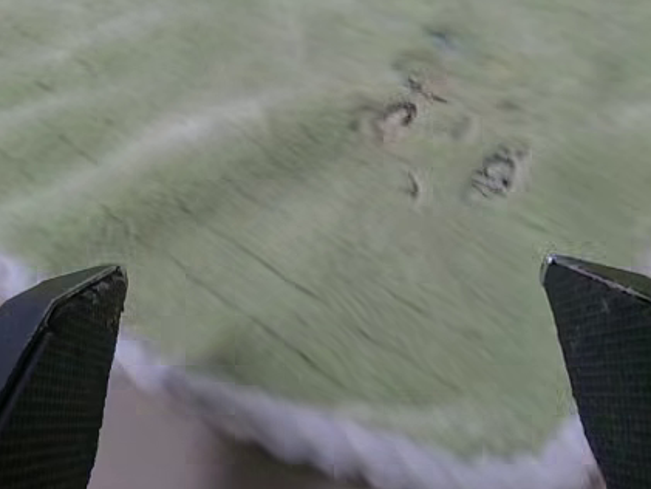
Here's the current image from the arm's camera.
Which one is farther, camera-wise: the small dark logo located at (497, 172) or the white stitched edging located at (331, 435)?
the small dark logo
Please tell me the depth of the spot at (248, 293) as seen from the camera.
13.0 cm
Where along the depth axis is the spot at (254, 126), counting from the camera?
16.1 cm
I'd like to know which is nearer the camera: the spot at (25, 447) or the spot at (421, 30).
the spot at (25, 447)
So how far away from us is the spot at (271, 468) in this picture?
11.3 cm
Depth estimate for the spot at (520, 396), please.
12.4 cm
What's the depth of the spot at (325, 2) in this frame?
20.5 cm
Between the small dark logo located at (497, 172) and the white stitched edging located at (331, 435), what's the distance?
8.4 cm
